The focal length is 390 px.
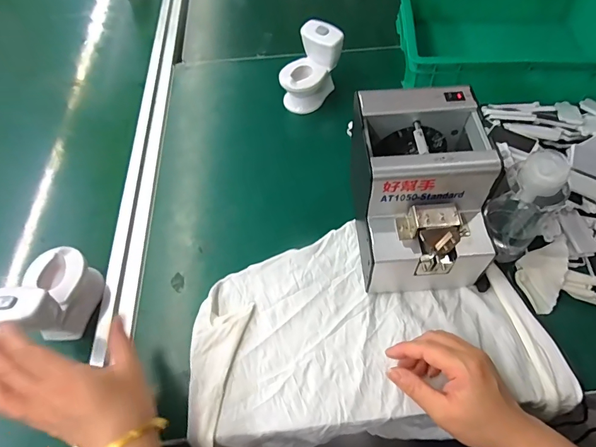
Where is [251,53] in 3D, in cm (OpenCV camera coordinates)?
(-8.1, -30.4, 71.3)

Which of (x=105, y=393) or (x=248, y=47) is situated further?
(x=248, y=47)

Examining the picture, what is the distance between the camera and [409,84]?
620 mm

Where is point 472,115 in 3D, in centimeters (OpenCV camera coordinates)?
(18.3, -11.4, 40.2)

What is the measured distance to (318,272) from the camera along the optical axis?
464 millimetres

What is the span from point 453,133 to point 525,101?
0.249 meters

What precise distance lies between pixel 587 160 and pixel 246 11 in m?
0.668

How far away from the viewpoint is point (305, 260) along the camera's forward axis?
18.72 inches

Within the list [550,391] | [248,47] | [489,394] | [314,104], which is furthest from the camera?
[248,47]

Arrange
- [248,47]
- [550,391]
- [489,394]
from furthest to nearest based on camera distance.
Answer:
[248,47] → [550,391] → [489,394]

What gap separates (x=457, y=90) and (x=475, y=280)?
0.209 m

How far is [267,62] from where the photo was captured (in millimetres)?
707

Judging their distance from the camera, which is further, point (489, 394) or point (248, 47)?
point (248, 47)

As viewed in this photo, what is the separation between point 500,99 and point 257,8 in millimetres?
511

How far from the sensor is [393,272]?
443 millimetres

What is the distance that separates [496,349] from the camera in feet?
1.303

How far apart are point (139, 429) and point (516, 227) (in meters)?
0.425

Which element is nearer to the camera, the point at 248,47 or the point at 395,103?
the point at 395,103

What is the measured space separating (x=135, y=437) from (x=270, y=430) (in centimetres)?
12.3

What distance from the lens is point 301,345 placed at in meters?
0.419

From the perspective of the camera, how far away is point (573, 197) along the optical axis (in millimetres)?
467

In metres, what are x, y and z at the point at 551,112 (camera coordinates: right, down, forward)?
(0.364, -0.159, 0.543)

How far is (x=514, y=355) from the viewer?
39.1 cm
